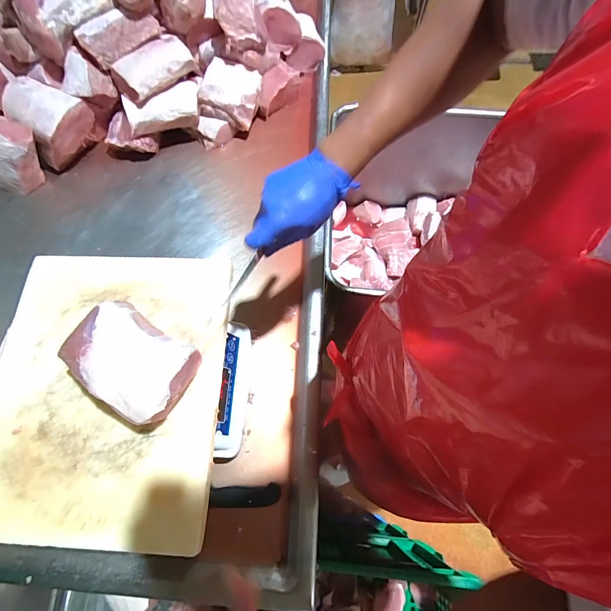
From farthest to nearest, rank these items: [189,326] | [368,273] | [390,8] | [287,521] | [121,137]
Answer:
1. [390,8]
2. [368,273]
3. [121,137]
4. [287,521]
5. [189,326]

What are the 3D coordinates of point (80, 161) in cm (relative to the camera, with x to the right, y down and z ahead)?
(-58.1, -36.7, 83.0)

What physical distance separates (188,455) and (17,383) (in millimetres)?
257

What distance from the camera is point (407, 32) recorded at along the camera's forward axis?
226.6cm

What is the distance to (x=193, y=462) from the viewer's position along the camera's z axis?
370 mm

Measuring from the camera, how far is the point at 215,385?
1.358ft

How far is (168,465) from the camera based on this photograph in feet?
1.201

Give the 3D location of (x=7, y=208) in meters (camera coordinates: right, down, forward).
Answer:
(-0.738, -0.237, 0.774)

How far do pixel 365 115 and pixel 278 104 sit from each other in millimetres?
621

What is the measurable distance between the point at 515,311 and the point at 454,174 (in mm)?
1339

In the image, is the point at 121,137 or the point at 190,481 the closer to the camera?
the point at 190,481

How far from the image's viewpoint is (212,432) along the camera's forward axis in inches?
15.40

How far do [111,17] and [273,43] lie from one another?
36.9 centimetres

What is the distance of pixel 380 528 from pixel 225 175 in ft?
3.608

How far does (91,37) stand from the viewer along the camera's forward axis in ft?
2.455

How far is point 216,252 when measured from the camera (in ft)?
2.357

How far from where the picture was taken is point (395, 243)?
1293 mm

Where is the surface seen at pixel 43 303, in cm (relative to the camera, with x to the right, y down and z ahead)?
(-38.1, -0.1, 44.5)

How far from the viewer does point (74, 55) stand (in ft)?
2.474

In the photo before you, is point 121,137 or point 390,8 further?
point 390,8

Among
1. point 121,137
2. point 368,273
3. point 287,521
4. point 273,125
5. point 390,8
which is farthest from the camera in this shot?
point 390,8

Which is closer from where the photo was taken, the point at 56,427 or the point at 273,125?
the point at 56,427
